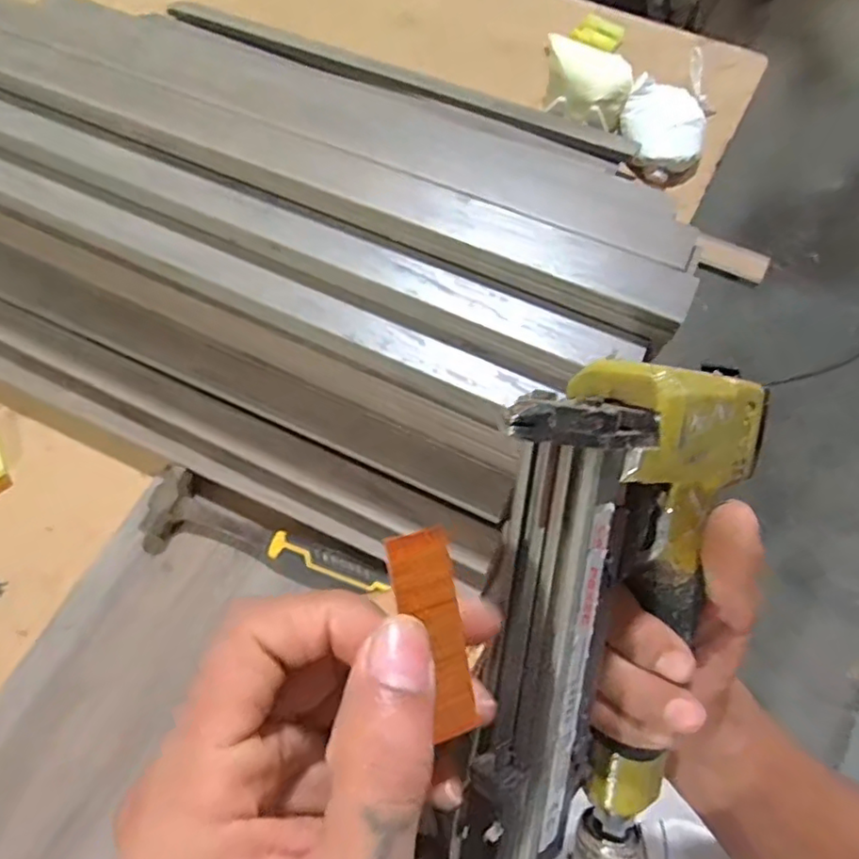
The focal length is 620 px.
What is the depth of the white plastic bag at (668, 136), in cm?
78.2
